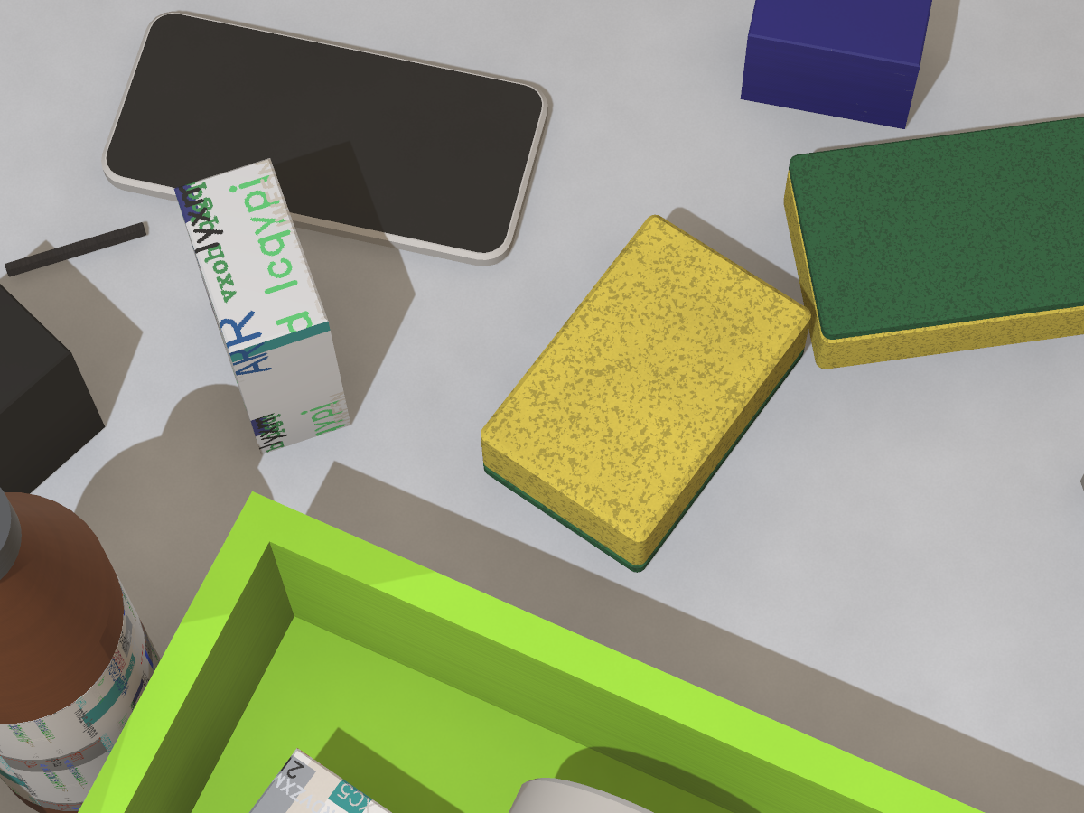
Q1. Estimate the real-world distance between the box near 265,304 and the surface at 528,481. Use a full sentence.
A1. distance from the box near 265,304 to the surface at 528,481 is roughly 108 mm

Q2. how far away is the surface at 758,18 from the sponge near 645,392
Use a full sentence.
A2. The distance of the sponge near 645,392 from the surface at 758,18 is about 140 mm.

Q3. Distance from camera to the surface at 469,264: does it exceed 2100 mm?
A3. no

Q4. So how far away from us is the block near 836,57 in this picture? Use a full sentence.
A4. Along the camera's viewing axis, the block near 836,57 is 863 mm out.

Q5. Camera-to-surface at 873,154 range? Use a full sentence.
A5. In this image, the depth of the surface at 873,154 is roughly 858 mm.

